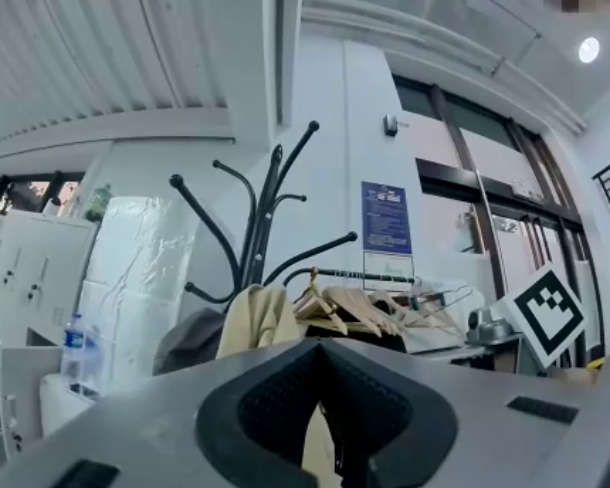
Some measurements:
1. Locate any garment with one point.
(257,319)
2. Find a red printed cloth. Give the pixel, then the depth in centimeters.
I can't answer that: there isn't a red printed cloth in the photo.
